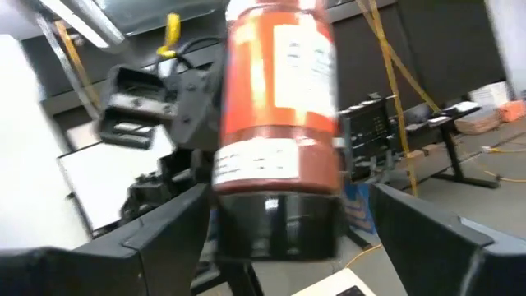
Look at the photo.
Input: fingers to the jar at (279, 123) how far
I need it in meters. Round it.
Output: approx. 0.03 metres
